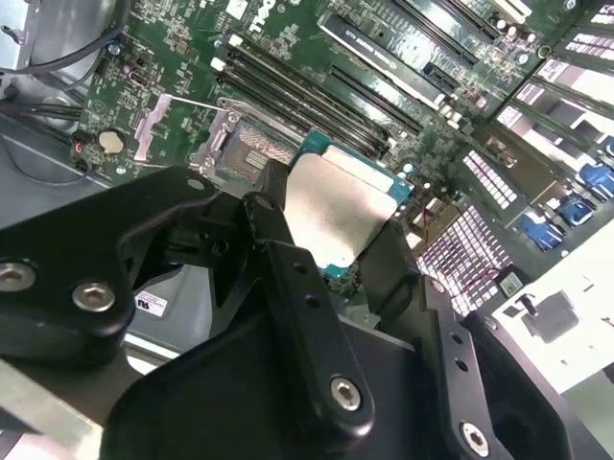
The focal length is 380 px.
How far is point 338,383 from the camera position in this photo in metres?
0.063

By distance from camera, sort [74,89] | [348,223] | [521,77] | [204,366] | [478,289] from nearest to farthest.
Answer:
1. [204,366]
2. [348,223]
3. [478,289]
4. [521,77]
5. [74,89]

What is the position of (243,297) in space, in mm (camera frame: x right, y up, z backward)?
(-15, -17, -93)

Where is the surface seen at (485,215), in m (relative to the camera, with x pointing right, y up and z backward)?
(0.138, 0.010, -0.289)

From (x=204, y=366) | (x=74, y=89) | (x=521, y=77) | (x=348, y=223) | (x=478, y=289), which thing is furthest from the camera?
(x=74, y=89)

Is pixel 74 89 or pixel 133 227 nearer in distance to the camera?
pixel 133 227

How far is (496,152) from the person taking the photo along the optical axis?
0.865 feet

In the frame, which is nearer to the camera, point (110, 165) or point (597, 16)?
point (597, 16)

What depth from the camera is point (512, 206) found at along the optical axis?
240mm

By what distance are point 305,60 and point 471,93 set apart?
0.133 metres

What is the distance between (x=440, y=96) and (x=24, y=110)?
33.2 centimetres

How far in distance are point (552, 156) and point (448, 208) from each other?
9.5 cm

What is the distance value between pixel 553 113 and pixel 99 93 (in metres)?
0.370

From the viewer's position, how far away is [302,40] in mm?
281

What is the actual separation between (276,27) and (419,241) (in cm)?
21.4

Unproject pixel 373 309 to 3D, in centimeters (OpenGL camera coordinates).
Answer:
(2.4, -2.9, -13.4)

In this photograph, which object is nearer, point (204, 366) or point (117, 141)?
point (204, 366)

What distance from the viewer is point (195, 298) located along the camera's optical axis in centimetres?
30.3

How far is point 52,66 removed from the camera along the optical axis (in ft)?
0.773

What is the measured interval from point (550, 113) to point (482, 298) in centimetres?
17.7

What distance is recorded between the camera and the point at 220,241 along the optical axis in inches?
4.12

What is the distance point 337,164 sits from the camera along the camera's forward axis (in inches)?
5.32

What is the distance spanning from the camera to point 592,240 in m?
0.191
